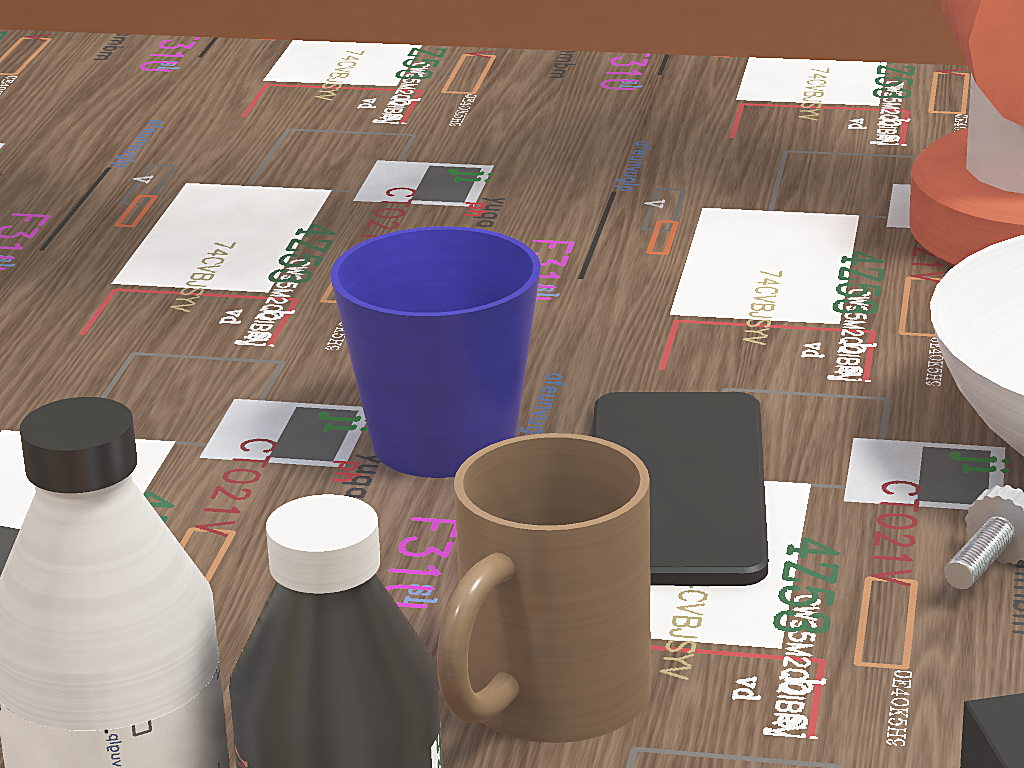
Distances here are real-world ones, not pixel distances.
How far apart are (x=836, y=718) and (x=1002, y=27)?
1.243 ft

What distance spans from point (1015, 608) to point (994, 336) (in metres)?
0.16

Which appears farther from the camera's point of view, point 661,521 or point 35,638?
point 661,521

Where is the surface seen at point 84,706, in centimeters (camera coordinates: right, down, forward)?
(-11.5, 8.7, 70.7)

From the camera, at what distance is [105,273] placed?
4.071ft

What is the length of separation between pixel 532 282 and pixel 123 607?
1.193ft

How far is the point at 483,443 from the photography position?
1054 mm

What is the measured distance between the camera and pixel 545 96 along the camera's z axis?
4.673 ft

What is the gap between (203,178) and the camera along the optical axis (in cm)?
133.8

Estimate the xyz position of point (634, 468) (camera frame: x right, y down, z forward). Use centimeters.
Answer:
(4.2, 2.9, 89.3)

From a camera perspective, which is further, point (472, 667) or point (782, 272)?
point (782, 272)

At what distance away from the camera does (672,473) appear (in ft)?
3.41

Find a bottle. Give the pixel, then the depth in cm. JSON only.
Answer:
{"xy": [102, 611], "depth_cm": 70.1}

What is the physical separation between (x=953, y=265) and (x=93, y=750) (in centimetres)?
61.3

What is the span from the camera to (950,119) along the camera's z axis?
1.38m

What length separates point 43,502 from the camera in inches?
27.69

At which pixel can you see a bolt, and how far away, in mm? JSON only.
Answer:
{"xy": [989, 535], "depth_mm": 968}

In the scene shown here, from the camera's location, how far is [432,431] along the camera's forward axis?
3.426 feet

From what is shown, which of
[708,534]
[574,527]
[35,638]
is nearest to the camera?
[35,638]
